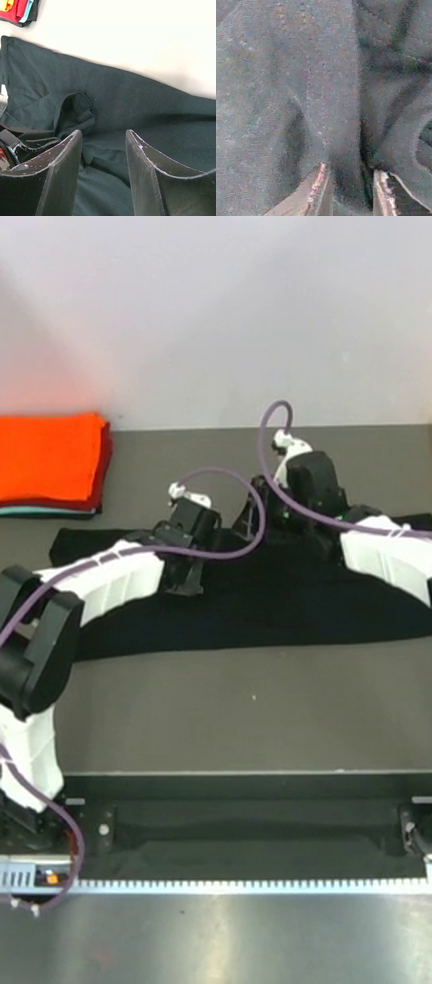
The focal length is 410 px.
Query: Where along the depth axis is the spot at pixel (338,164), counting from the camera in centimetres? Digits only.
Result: 14.4
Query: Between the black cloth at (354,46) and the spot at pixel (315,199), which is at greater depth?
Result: black cloth at (354,46)
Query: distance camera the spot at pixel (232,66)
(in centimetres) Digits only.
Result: 15.4
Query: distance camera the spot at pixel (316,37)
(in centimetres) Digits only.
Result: 14.0
